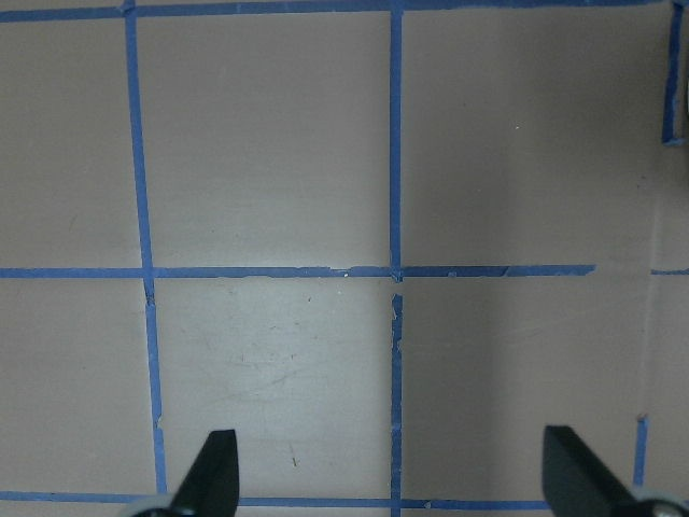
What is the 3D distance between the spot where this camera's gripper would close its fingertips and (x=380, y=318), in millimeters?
324

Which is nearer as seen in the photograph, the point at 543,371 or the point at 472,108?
the point at 472,108

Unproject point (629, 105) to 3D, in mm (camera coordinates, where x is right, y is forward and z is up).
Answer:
(254, 448, 140)

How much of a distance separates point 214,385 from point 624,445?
16.24 inches

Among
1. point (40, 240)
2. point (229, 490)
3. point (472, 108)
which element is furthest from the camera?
point (40, 240)

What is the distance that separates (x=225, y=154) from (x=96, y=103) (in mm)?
129

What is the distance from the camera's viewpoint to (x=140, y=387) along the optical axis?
19.80 inches

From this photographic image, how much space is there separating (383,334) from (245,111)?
247 millimetres

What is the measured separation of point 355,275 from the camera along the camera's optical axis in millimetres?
479

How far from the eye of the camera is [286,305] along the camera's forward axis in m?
0.485

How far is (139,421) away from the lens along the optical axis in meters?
0.509

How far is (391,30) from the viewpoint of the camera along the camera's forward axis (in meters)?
0.446

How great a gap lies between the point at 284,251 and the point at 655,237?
347 millimetres

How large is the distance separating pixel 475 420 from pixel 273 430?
20.2cm

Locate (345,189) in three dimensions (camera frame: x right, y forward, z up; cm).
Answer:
(-0.2, 46.8, 6.7)

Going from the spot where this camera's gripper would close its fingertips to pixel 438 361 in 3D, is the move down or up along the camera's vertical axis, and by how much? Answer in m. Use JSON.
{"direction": "down", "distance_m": 0.041}

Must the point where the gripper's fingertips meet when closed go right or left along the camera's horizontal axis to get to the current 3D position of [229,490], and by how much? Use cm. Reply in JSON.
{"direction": "left", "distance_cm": 4.5}

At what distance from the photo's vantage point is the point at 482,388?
1.611ft

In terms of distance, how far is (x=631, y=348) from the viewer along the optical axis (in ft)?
1.576

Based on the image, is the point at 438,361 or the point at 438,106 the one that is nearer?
the point at 438,106

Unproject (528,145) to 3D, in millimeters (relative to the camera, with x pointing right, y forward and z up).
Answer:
(165, 457, 105)

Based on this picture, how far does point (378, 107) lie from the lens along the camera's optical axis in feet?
1.497

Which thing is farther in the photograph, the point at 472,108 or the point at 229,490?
the point at 472,108

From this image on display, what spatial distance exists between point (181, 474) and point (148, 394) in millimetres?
91

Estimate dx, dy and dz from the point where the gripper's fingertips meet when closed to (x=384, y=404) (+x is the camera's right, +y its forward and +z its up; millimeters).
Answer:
(25, 336, -86)

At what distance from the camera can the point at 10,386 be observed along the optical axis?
1.667 feet

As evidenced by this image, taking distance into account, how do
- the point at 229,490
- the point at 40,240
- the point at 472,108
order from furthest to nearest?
the point at 40,240, the point at 472,108, the point at 229,490
